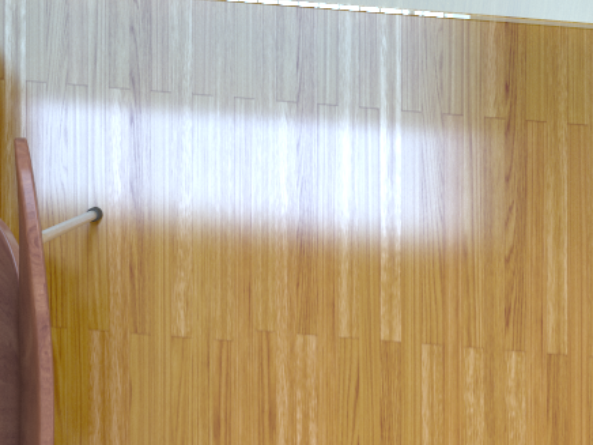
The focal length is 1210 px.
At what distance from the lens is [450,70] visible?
156 cm

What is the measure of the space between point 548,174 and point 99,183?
22.0 inches

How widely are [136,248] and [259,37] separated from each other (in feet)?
1.00

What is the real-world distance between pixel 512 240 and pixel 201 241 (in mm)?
387

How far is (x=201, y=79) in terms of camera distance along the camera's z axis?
152 cm

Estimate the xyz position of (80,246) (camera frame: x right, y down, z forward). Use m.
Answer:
(-0.27, 0.03, 1.49)

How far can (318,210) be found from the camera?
5.00 ft

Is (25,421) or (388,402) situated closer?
(25,421)

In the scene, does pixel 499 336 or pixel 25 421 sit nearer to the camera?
pixel 25 421

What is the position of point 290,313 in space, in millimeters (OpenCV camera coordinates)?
(-8, 114, 1509)

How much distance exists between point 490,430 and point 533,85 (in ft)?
1.42

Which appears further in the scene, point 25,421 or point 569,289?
point 569,289

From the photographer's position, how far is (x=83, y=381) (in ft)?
4.83

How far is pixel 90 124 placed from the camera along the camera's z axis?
4.93 feet

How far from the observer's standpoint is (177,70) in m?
1.52

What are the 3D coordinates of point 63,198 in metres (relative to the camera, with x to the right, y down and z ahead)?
(-0.29, -0.03, 1.49)

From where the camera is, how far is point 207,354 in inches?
58.8

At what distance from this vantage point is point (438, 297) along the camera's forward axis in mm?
1531

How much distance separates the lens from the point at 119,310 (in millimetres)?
1486

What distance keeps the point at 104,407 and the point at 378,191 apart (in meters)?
0.44

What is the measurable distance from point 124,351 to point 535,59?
0.63 meters
